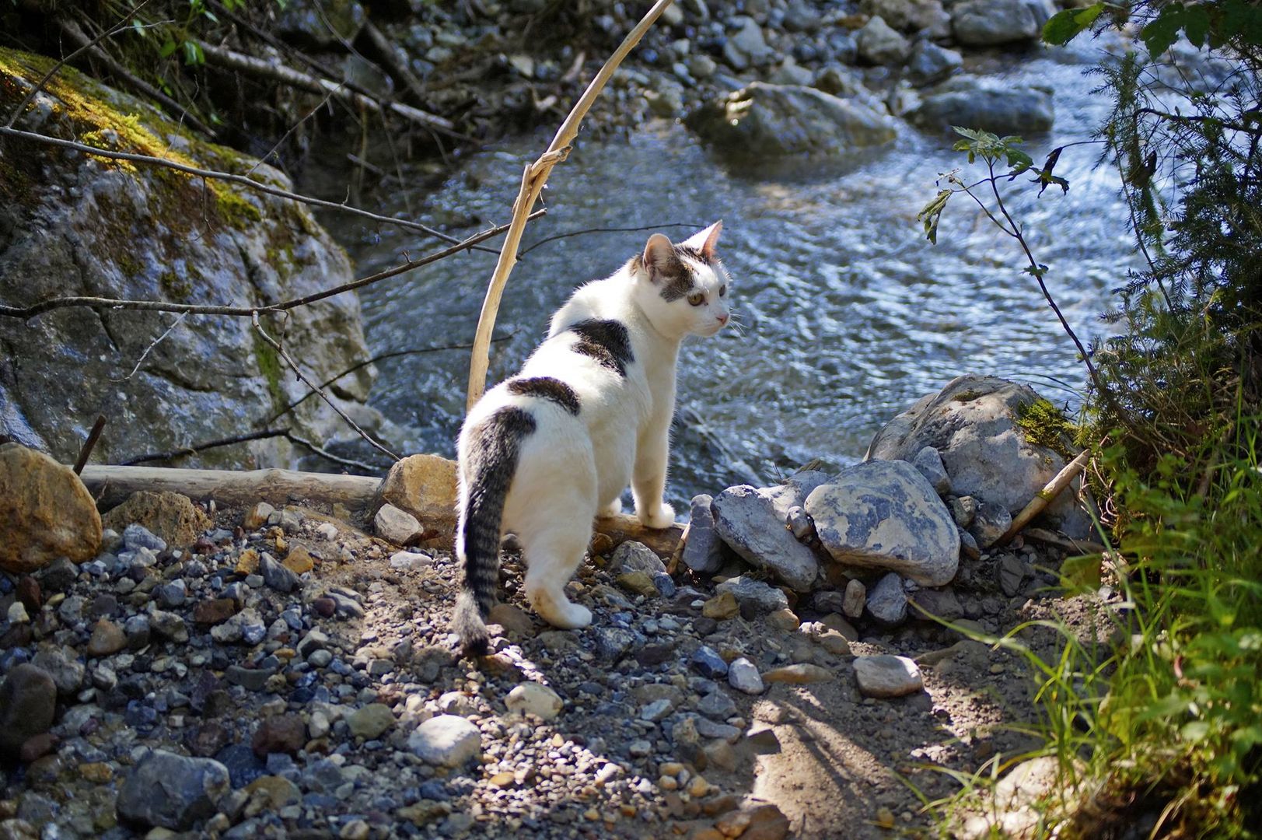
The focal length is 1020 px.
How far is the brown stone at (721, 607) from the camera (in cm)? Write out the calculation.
Edges: (702, 609), (739, 609)
Real size ≈ 11.7 cm
Size in the image = 739 - 702 = 37 px
Depth = focal length * real size / size in the image = 1020 * 11.7 / 37 = 322.5 cm
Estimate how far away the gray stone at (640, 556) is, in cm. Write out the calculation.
Edges: (608, 565), (665, 568)
Real size ≈ 19.7 cm
Size in the image = sqrt((665 - 608)^2 + (568 - 565)^2) = 57 px
Depth = focal length * real size / size in the image = 1020 * 19.7 / 57 = 352.5 cm
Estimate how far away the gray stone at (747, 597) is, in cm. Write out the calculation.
Edges: (719, 584), (778, 610)
Real size ≈ 20.4 cm
Size in the image = sqrt((778 - 719)^2 + (610 - 584)^2) = 64 px
Depth = focal length * real size / size in the image = 1020 * 20.4 / 64 = 325.1 cm
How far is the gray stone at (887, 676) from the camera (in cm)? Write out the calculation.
Edges: (855, 679), (920, 672)
Real size ≈ 18.1 cm
Size in the image = sqrt((920 - 855)^2 + (679 - 672)^2) = 65 px
Depth = focal length * real size / size in the image = 1020 * 18.1 / 65 = 284.0 cm
